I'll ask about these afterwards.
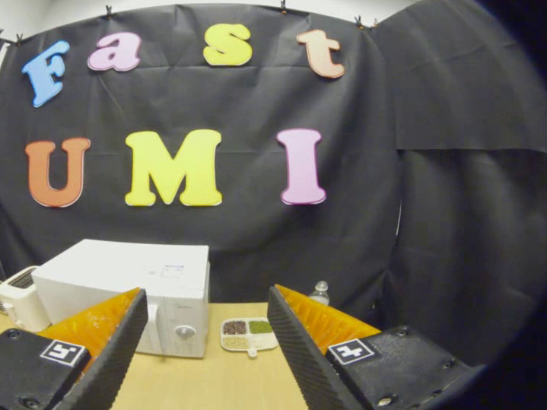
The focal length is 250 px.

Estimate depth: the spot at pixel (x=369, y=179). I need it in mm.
approx. 951 mm

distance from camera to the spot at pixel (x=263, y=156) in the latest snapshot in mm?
approx. 877 mm

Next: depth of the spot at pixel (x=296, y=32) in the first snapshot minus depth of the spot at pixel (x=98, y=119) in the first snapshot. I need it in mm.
approx. 161 mm

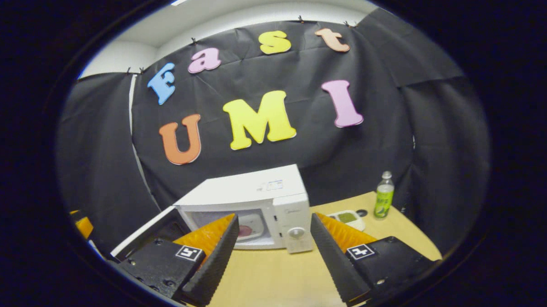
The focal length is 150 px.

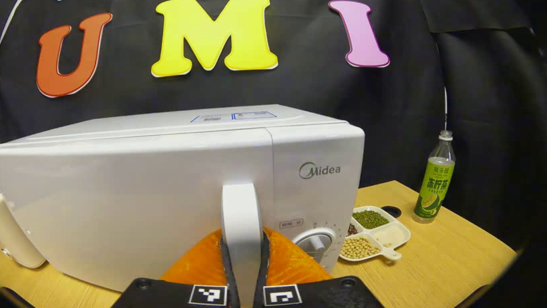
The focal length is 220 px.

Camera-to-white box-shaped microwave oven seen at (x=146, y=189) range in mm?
approx. 117 mm

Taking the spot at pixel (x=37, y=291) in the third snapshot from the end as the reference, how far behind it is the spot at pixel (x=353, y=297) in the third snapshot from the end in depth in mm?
approx. 700 mm

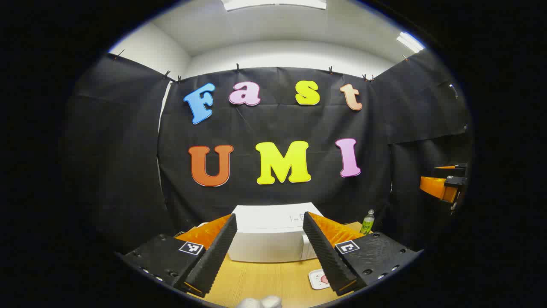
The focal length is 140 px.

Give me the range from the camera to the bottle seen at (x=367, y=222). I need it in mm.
approx. 452 mm

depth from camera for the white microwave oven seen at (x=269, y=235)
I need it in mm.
approx. 370 mm

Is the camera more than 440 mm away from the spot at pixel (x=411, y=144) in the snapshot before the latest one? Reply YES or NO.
YES

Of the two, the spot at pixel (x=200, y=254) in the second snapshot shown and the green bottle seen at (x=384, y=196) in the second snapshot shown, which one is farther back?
the green bottle seen at (x=384, y=196) in the second snapshot shown

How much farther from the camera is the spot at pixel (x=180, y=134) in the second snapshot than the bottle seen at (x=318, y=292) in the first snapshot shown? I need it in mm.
178 mm

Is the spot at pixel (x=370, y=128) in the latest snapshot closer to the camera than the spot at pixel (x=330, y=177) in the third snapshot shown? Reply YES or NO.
NO

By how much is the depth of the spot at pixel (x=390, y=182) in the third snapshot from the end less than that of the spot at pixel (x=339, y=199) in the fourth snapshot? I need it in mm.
422 mm

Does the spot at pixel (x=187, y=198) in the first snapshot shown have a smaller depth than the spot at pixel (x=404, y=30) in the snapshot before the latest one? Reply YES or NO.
NO

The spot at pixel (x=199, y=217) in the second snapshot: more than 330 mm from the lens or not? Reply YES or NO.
YES

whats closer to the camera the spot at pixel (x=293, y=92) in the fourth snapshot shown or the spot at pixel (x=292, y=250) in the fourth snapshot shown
the spot at pixel (x=292, y=250) in the fourth snapshot shown

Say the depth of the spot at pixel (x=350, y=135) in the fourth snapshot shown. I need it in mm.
approx. 810 mm

